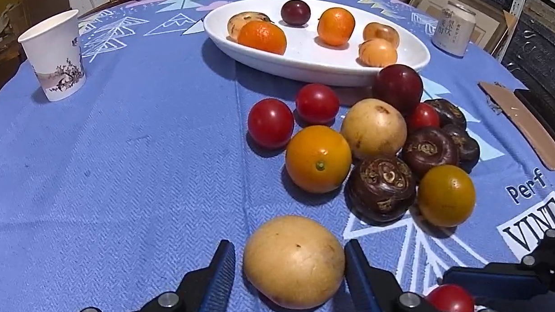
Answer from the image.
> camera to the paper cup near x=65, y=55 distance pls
about 18.9 cm
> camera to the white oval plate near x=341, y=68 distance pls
about 19.4 cm
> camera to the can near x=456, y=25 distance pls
about 34.2 cm
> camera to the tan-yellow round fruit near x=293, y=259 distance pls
about 10.4 cm
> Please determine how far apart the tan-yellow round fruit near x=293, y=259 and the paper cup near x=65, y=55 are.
about 28.4 cm
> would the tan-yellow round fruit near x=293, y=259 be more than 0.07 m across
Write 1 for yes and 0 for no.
0
